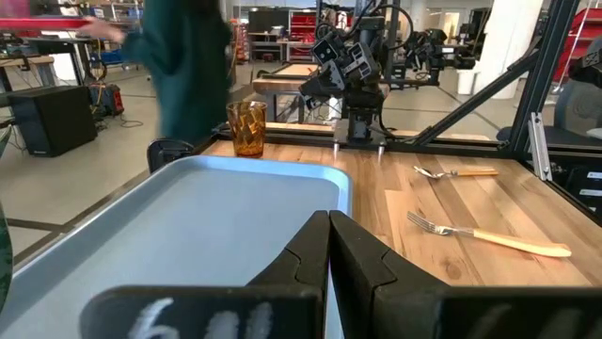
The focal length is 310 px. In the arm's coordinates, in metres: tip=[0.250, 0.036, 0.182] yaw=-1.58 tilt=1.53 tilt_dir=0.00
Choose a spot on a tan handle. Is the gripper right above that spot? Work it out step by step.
Tan handle: at (544, 249)
Going straight down, the gripper lands: below the picture
Offset right in the picture ≈ 0.304 m
Offset up in the picture ≈ 0.235 m
Picture right, in the arm's axes = (cos(yaw), sin(yaw)) = (cos(-1.58), sin(-1.58)) = (-0.009, -1.000)
Picture up, in the arm's axes = (-sin(yaw), cos(yaw)) = (1.000, -0.009)
Move = offset right × picture right + offset up × picture up = 0.304 × (-0.009, -1.000) + 0.235 × (1.000, -0.009) = (0.232, -0.306) m
Target = tip + move = (0.250, 0.036) + (0.232, -0.306) = (0.482, -0.270) m
Distance to move = √(0.232² + (-0.306)²) = 0.384 m
Lined up (within 0.02 m)? 0.384 ≥ 0.02, so no
